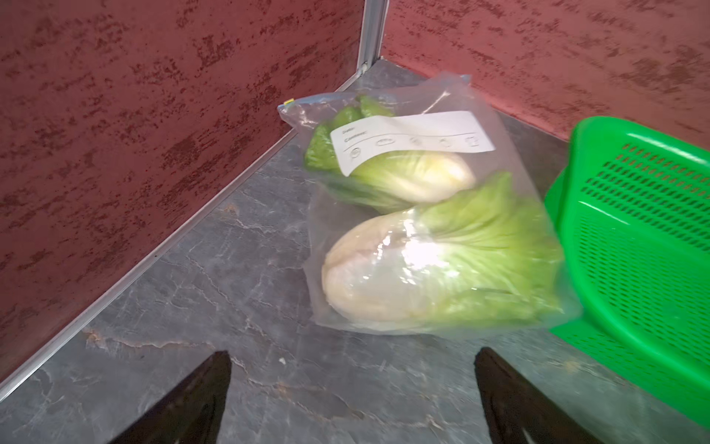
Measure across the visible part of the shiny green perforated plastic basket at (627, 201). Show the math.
Physical size: about 25.6 cm
Opposite edges: (627, 121), (627, 379)
Size in the image = 379 - 121 = 258 px
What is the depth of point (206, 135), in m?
0.29
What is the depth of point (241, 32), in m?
0.27
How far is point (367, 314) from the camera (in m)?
0.18
